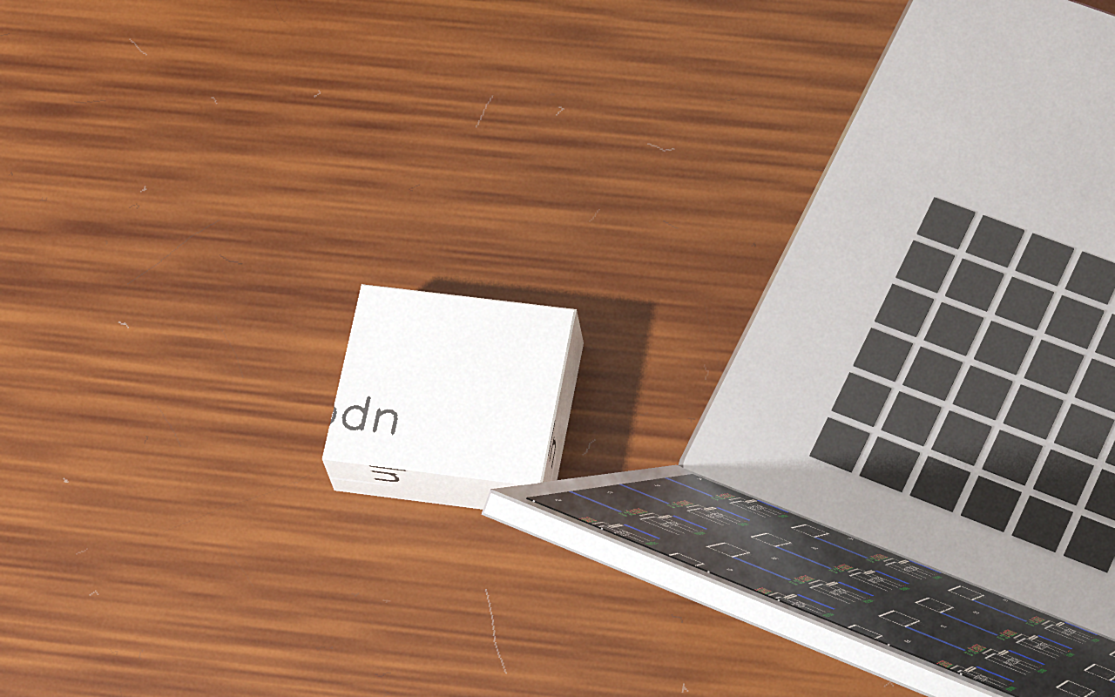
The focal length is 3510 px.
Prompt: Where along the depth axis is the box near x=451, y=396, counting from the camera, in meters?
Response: 1.23 m

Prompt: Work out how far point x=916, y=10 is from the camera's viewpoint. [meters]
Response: 1.30 m

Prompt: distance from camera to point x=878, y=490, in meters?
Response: 1.22 m

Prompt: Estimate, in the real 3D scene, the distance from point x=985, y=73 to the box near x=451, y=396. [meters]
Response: 0.23 m

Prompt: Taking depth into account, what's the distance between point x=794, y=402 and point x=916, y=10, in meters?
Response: 0.17 m

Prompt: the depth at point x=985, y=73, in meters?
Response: 1.29 m

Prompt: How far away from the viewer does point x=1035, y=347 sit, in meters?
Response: 1.24 m

